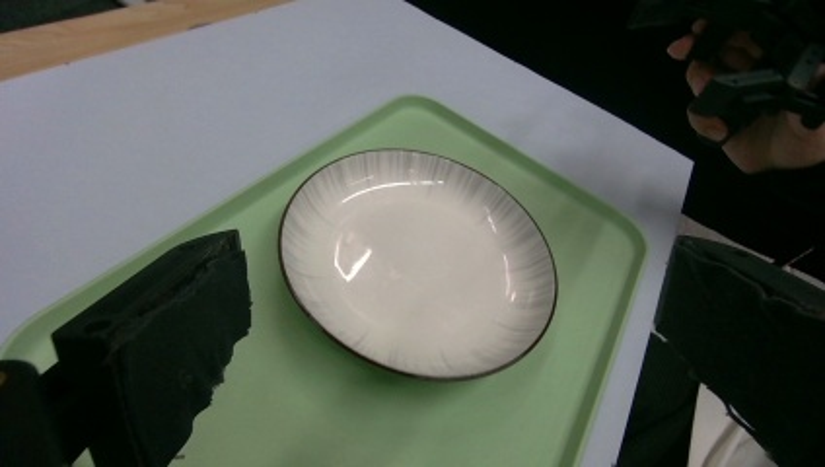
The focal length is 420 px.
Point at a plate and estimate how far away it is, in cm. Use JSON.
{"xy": [417, 257], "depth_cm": 29.7}
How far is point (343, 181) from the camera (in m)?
0.305
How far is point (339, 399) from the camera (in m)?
0.231
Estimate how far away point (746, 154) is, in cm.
33.3
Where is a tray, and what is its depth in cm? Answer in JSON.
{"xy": [310, 407], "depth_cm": 22.5}
